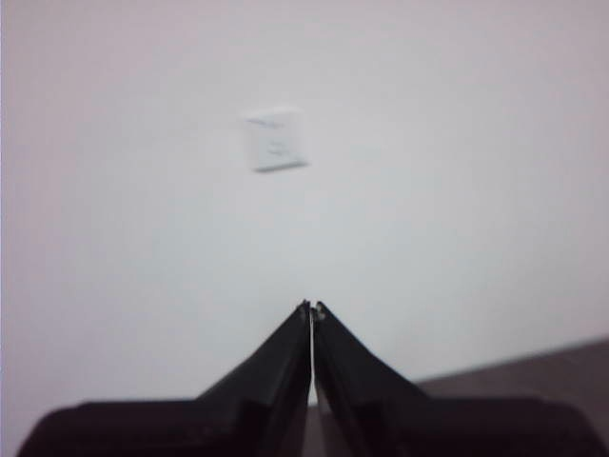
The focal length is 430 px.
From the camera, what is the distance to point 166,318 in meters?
0.753

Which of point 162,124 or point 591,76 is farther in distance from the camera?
point 591,76

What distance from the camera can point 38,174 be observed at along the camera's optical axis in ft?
2.341

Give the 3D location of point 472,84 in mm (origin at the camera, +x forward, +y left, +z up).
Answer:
(764, -283, 255)

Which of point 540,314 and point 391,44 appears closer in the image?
point 391,44

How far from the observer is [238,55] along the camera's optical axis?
72.9 centimetres

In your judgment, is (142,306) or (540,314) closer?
(142,306)

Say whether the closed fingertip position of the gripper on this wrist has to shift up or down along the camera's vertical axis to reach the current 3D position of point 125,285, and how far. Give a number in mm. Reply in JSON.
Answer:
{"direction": "down", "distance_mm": 69}

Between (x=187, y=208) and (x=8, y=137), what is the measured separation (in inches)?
12.17

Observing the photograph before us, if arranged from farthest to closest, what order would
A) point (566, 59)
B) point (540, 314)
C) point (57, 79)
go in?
1. point (540, 314)
2. point (566, 59)
3. point (57, 79)

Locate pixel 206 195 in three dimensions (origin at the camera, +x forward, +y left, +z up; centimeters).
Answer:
(73.6, 18.0, 5.7)

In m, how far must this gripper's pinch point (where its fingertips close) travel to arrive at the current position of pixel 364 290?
0.668

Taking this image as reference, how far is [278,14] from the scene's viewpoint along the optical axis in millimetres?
731

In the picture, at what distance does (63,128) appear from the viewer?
0.715 meters

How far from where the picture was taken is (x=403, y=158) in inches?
29.98

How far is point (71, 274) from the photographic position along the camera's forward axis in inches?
28.75

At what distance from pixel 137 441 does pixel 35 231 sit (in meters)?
0.798

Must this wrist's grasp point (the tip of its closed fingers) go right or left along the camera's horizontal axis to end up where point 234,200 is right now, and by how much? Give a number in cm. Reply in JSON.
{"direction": "left", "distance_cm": 13.2}

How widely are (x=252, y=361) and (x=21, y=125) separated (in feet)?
2.604

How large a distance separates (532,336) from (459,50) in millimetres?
574

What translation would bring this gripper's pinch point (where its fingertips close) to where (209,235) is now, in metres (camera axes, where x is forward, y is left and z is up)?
(0.610, 0.175, 0.016)

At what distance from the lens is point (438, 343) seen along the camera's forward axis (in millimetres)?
844

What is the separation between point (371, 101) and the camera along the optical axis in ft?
2.462

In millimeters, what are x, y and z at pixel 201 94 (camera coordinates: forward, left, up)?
(728, 185, 226)

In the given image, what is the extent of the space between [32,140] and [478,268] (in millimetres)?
805

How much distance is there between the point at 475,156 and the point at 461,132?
0.160 feet

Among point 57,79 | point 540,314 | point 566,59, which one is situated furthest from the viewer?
point 540,314
